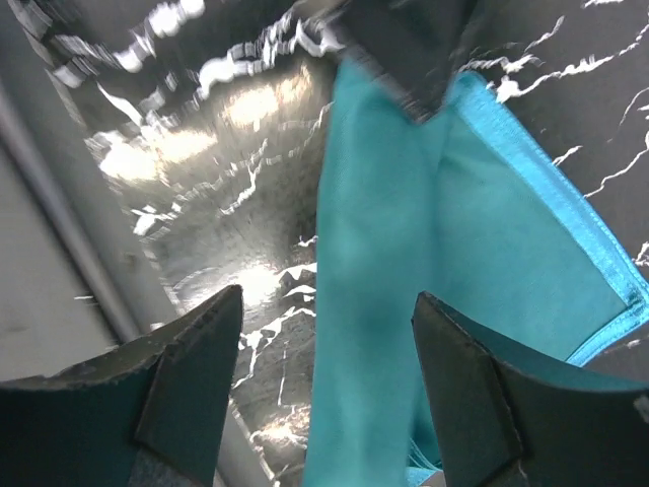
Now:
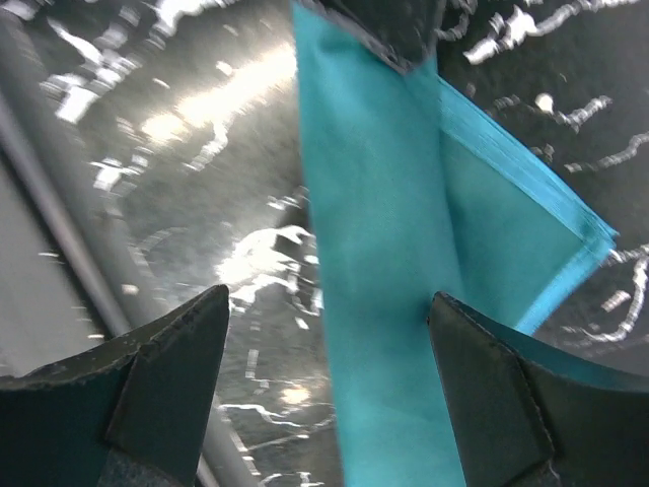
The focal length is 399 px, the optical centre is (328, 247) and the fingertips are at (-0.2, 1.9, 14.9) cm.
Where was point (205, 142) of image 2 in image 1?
[238, 189]
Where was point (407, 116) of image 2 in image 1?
[413, 161]
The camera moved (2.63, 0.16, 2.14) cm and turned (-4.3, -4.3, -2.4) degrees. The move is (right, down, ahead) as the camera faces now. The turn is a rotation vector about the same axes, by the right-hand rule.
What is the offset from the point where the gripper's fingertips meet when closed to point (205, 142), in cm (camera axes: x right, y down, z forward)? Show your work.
Match in image 1: (238, 189)
Lens distortion: small
Without the rotation = (238, 189) rotated by (4.3, 4.3, 2.4) degrees = (271, 156)
Parallax in x = 271 - 205 = 66 px
Pixels from centre = 271 - 328 = -57 px
Depth = (focal length × move right - pixels from centre × move ahead) / parallax = (399 × 2.63 - (-57) × 2.14) / 66 = (1049.37 - (-121.98)) / 66 = 1171.35 / 66 = 17.7 cm
Right of the camera = (x - centre x) × depth / focal length = (205 - 328) × 17.7 / 399 = -5.5 cm
Down from the camera = (y - centre y) × depth / focal length = (142 - 247) × 17.7 / 399 = -4.7 cm
Offset = (right, down, depth) - fingertips = (-5.5, -4.7, 17.7) - (-0.2, 1.9, 14.9) = (-5.3, -6.6, 2.8) cm
If I closed now, would that point be between the fingertips? no
